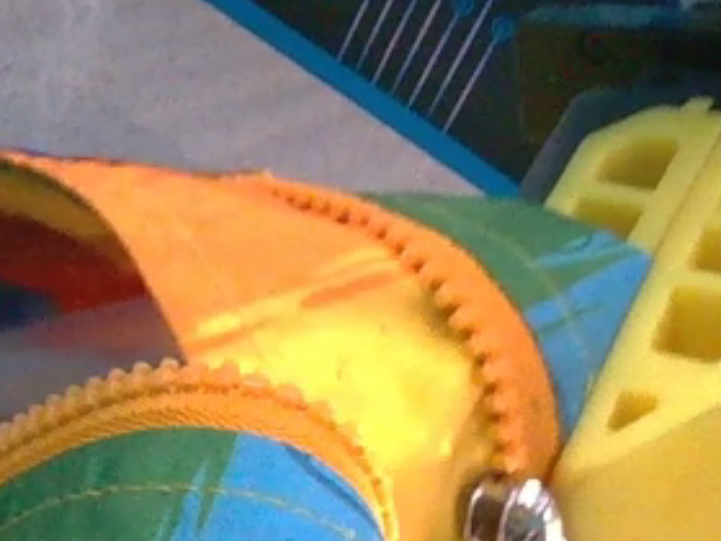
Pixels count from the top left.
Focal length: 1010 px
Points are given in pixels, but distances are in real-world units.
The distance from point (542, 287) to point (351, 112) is 65 cm.
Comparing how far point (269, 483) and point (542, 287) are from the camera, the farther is point (542, 287).
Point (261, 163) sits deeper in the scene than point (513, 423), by 52 cm.
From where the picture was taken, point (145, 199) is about 12 cm away.
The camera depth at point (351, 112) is 76 cm.
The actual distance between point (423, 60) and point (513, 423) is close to 73 cm.
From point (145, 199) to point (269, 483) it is 5 cm.
